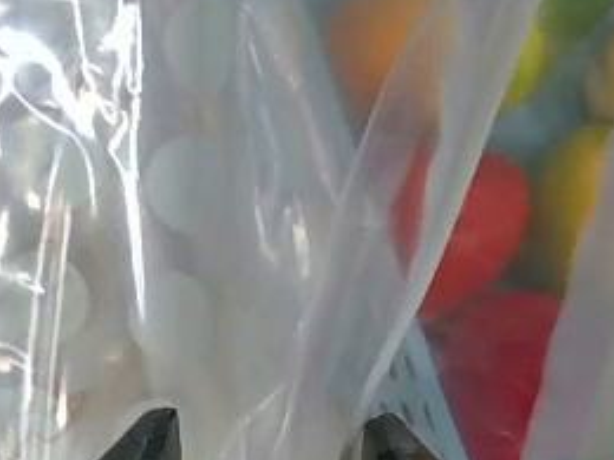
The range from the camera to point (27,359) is 0.279 m.
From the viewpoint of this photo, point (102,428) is 0.282 m away.
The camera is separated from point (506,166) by 0.311 m.
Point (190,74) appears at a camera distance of 0.313 m.
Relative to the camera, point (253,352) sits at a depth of 0.301 m.
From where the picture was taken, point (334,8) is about 0.315 m away.
